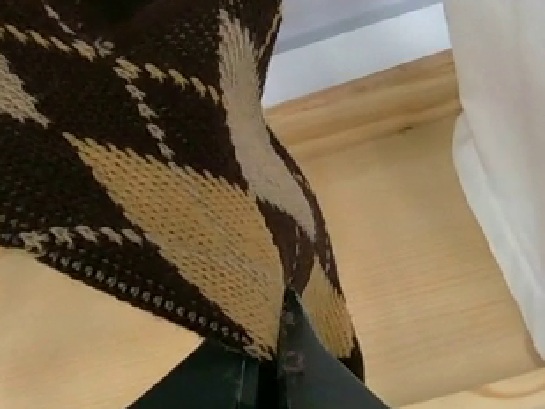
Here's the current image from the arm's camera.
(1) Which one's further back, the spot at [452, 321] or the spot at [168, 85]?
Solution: spot at [452, 321]
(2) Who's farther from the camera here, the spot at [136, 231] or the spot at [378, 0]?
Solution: spot at [378, 0]
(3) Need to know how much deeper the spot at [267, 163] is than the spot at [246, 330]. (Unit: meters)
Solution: 0.028
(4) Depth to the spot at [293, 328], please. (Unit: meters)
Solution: 0.117
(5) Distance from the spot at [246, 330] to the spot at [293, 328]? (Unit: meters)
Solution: 0.014
